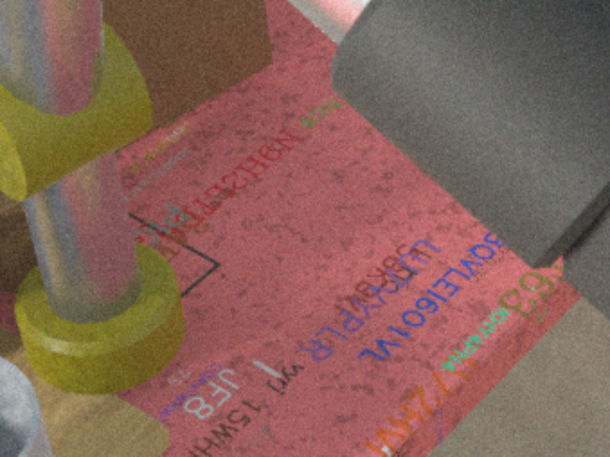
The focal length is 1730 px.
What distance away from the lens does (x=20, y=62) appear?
0.68 meters

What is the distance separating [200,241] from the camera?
882 mm

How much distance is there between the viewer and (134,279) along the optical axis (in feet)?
2.62

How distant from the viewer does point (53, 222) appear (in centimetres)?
75.5

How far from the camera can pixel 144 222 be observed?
2.941 ft

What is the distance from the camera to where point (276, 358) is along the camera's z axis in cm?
82.0

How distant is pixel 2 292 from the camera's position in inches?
34.17
